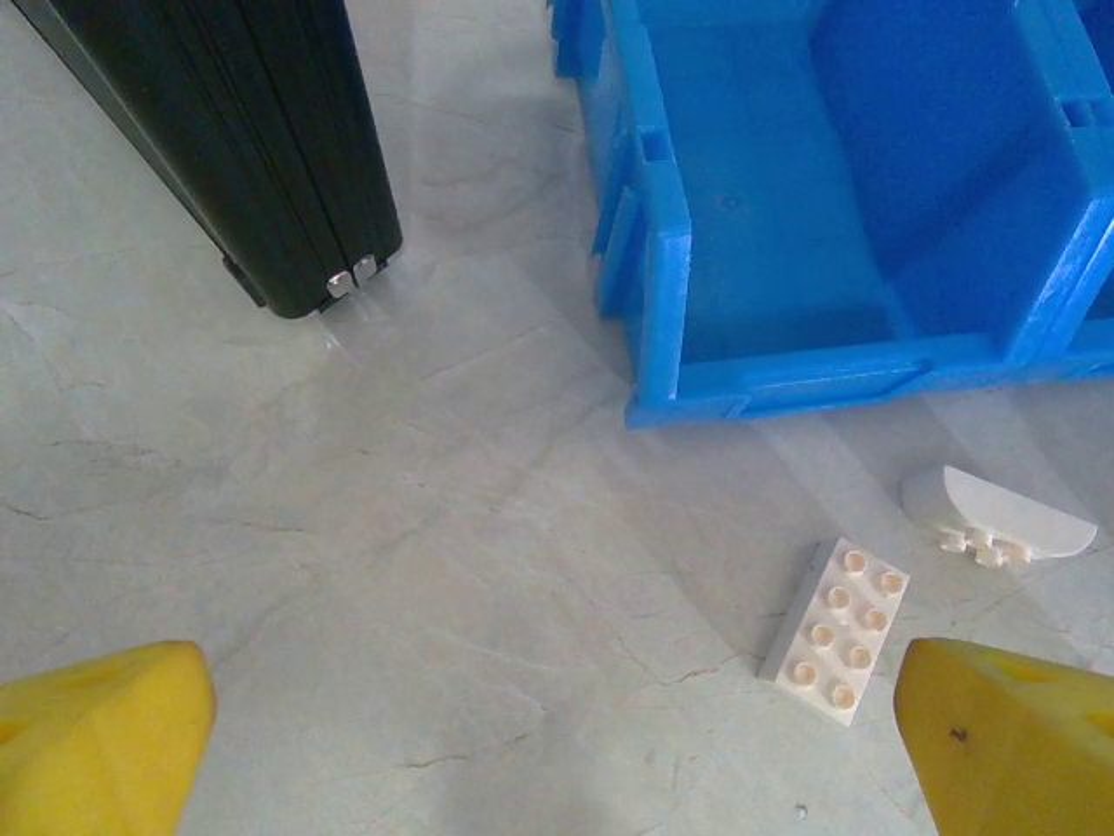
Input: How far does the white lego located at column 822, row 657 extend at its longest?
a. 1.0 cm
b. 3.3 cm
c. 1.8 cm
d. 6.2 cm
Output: d.
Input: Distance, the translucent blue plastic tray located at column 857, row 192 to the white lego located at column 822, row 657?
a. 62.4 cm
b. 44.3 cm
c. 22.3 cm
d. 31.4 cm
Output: c.
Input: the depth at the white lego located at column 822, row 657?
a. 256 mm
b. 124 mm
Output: a.
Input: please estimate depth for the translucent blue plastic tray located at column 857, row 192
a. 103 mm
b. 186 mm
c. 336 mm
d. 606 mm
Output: c.
